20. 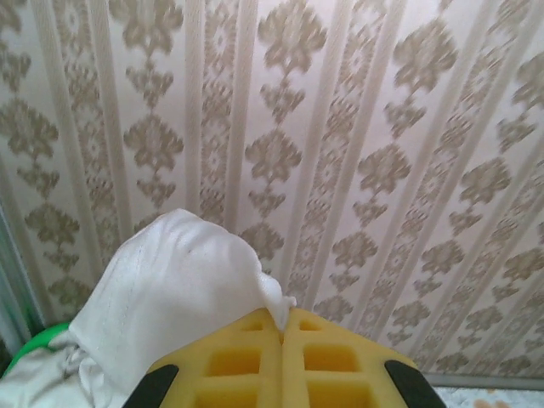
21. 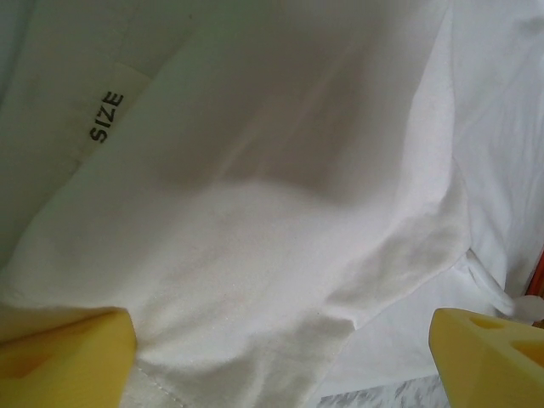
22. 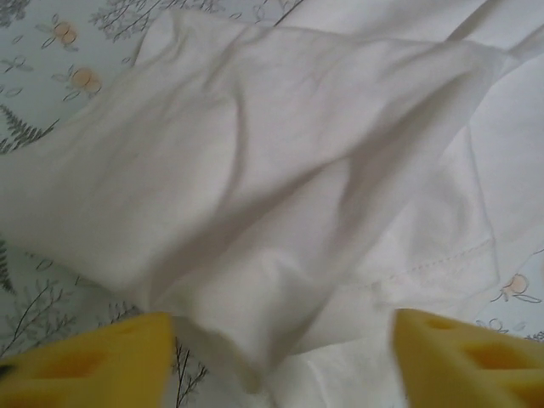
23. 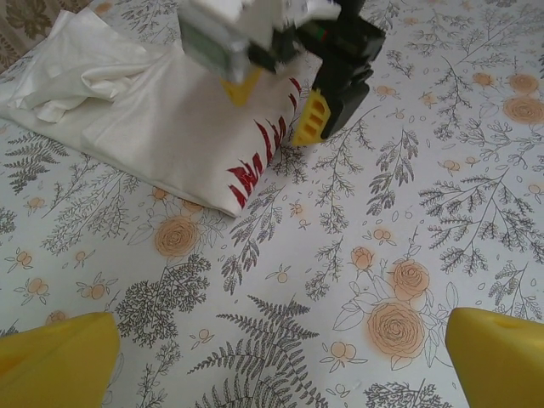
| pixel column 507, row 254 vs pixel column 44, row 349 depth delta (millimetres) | 183 |
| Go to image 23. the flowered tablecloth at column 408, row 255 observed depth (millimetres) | 262 |
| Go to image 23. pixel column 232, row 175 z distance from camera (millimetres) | 284 |
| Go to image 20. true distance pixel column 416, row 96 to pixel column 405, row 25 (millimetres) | 75 |
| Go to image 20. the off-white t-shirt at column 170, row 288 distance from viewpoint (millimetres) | 126 |
